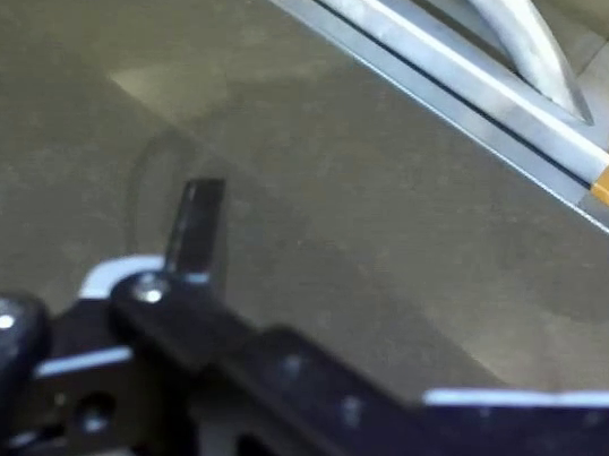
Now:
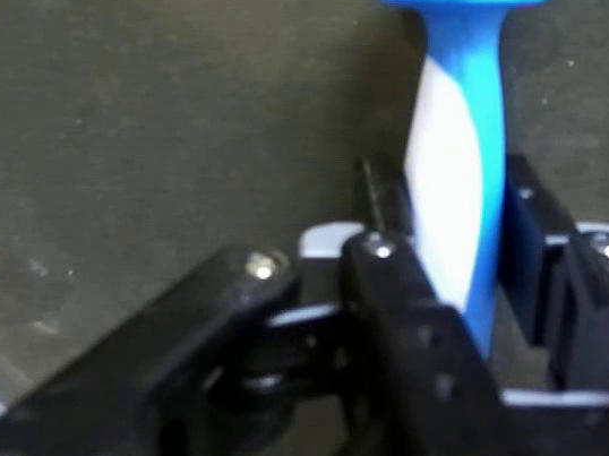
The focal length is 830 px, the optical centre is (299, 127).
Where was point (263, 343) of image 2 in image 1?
on the gripper
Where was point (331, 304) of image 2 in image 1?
on the gripper
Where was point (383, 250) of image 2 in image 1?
on the gripper
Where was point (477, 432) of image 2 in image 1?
on the gripper
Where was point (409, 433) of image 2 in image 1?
on the gripper
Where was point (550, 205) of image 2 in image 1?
on the gripper
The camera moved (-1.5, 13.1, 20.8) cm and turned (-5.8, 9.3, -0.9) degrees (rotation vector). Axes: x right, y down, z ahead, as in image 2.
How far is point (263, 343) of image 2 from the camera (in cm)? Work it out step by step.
Match in image 1: it moves with the camera, so can't triangulate
Depth by eye: about 11.6 cm
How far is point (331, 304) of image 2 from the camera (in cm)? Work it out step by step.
Match in image 1: it moves with the camera, so can't triangulate
Depth by eye: about 12.0 cm
